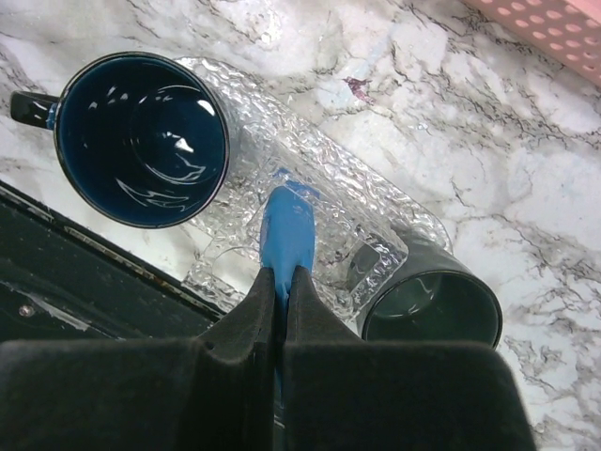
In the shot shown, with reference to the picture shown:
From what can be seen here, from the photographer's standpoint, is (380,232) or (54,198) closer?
(380,232)

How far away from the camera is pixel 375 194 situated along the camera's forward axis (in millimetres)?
295

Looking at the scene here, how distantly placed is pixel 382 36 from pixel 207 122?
13.8 centimetres

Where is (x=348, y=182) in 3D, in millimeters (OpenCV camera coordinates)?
(36, -36, 291)

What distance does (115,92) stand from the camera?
206 millimetres

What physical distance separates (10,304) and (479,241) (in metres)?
0.40

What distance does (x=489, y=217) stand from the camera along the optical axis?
0.31 meters

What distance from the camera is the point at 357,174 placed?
0.29 metres

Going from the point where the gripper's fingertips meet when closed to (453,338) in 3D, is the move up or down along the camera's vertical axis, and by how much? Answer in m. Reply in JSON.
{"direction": "down", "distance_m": 0.060}

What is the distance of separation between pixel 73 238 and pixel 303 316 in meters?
0.28

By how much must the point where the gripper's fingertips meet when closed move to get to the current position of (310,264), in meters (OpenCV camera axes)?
(0.009, -0.004, 0.010)

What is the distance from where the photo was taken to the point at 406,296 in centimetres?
31.2

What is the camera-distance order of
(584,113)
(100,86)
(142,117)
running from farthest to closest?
(584,113)
(142,117)
(100,86)

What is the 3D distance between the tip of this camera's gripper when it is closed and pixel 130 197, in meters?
0.13

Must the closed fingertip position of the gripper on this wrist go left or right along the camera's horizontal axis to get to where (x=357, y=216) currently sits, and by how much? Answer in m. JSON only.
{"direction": "right", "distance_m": 0.037}

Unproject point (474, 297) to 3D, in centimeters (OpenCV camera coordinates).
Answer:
(11.3, 4.6, 24.2)

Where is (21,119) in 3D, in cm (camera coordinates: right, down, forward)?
(-14.8, -5.7, 19.1)

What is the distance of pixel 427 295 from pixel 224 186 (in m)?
0.19

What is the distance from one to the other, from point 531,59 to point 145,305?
14.34 inches

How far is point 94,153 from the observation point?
0.685ft

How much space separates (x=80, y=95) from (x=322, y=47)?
15.9cm

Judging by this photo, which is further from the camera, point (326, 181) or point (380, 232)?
point (326, 181)

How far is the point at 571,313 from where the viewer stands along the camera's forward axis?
34.3 cm

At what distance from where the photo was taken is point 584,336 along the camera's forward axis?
1.156 feet

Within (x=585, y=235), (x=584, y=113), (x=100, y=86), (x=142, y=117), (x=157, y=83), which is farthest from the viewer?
(x=585, y=235)

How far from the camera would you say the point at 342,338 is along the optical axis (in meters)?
0.08
